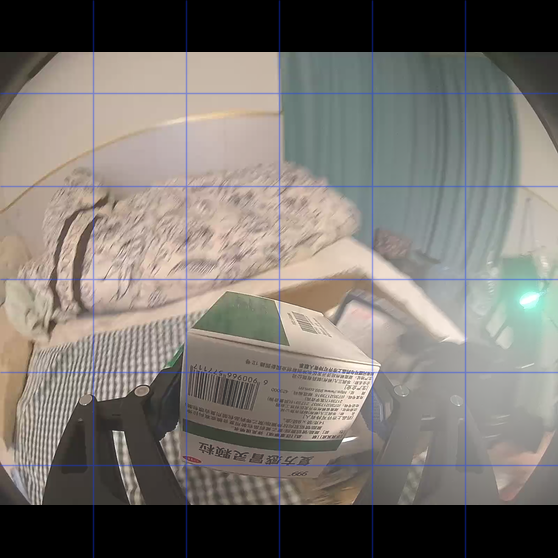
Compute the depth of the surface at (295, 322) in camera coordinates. 10 cm.
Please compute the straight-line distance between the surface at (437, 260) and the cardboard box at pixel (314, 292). Roughly 217 cm in a straight line.
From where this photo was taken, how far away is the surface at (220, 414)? The camera is 7 cm from the surface at (220, 414).
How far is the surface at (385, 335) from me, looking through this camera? The surface at (385, 335) sits about 20 cm away.
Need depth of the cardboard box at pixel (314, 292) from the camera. About 33 cm from the camera.
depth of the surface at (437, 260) Its depth is about 172 cm.
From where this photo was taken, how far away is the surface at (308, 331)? Somewhere near 9 cm.
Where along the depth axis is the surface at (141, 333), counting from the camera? About 45 cm from the camera.
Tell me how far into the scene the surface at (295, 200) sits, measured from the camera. That's 67 cm.
